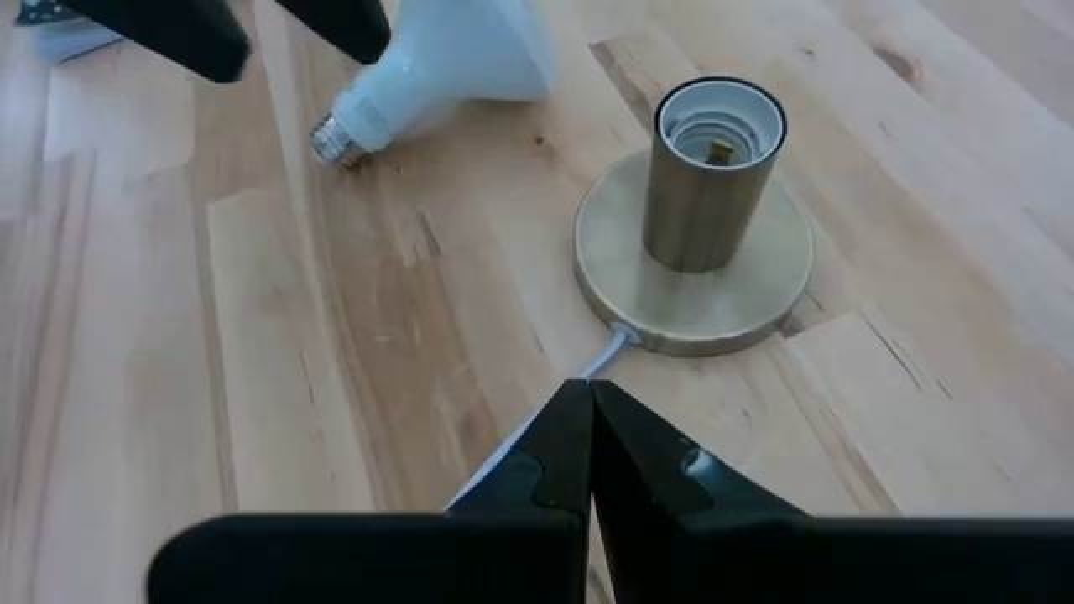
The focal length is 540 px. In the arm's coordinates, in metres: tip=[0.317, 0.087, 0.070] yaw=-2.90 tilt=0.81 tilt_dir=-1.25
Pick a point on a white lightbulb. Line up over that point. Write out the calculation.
White lightbulb: pixel (467, 51)
Spot straight below the gripper: (591, 470)
Gap right in the image ≈ -0.047 m
Gap up in the image ≈ 0.172 m
Image right, in the arm's axes = (cos(yaw), sin(yaw)) = (cos(-2.90), sin(-2.90)) = (-0.971, -0.239)
Image up, in the arm's axes = (-sin(yaw), cos(yaw)) = (0.239, -0.971)
Move = gap right × image right + gap up × image up = -0.047 × (-0.971, -0.239) + 0.172 × (0.239, -0.971) = (0.087, -0.156) m
New position = tip + move = (0.317, 0.087) + (0.087, -0.156) = (0.404, -0.069) m
Length of the move = √(0.087² + (-0.156)²) = 0.179 m
Lined up already (within 0.02 m)? 0.179 ≥ 0.02, so no
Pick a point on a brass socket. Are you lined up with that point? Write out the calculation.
Brass socket: pixel (722, 118)
Spot straight below the gripper: (591, 470)
Gap right in the image ≈ 0.048 m
Gap up in the image ≈ 0.103 m
Image right, in the arm's axes = (cos(yaw), sin(yaw)) = (cos(-2.90), sin(-2.90)) = (-0.971, -0.239)
Image up, in the arm's axes = (-sin(yaw), cos(yaw)) = (0.239, -0.971)
Move = gap right × image right + gap up × image up = 0.048 × (-0.971, -0.239) + 0.103 × (0.239, -0.971) = (-0.022, -0.111) m
New position = tip + move = (0.317, 0.087) + (-0.022, -0.111) = (0.295, -0.024) m
Length of the move = √((-0.022)² + (-0.111)²) = 0.113 m
Lined up (within 0.02 m)? 0.113 ≥ 0.02, so no
